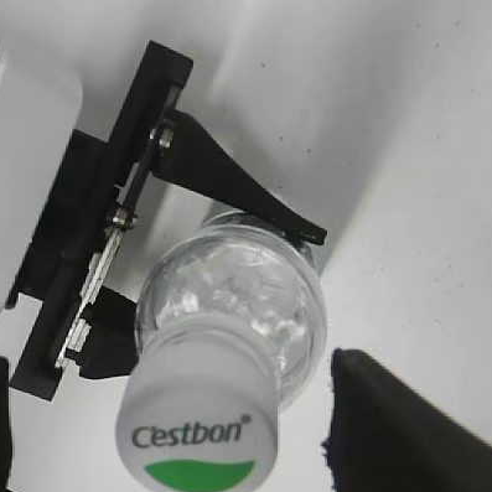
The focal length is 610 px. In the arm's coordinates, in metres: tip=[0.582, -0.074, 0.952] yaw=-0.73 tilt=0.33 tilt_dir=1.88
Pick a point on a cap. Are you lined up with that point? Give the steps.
Cap: pixel (200, 429)
Where the gripper would land: (170, 402)
Offset right in the image ≈ 0.008 m
Offset up in the image ≈ -0.001 m
Image right, in the arm's axes = (cos(yaw), sin(yaw)) = (cos(-0.73), sin(-0.73)) = (0.745, -0.667)
Image up, in the arm's axes = (-sin(yaw), cos(yaw)) = (0.667, 0.745)
Move = offset right × image right + offset up × image up = 0.008 × (0.745, -0.667) + (-0.001) × (0.667, 0.745) = (0.005, -0.006) m
Goal = tip + move = (0.582, -0.074) + (0.005, -0.006) = (0.587, -0.080) m
Distance to move = √(0.005² + (-0.006)²) = 0.008 m
Lined up (within 0.02 m)? 0.008 < 0.02, so yes
